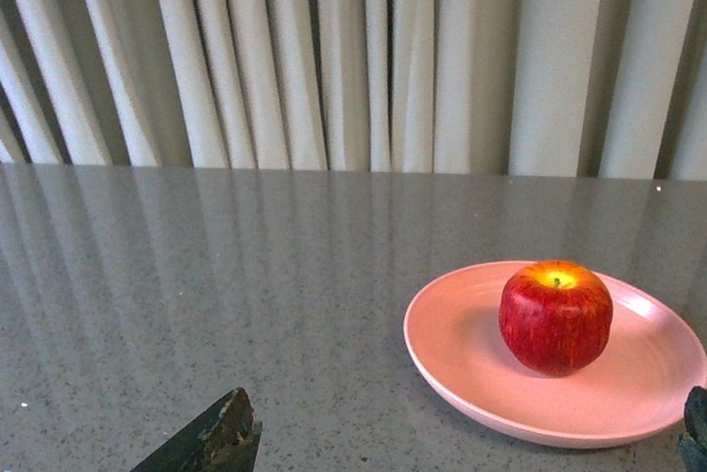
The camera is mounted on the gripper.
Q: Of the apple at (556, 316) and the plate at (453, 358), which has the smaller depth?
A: apple
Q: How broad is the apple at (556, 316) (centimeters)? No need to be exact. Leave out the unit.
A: 7
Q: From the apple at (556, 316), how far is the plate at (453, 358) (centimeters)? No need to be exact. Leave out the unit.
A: 8
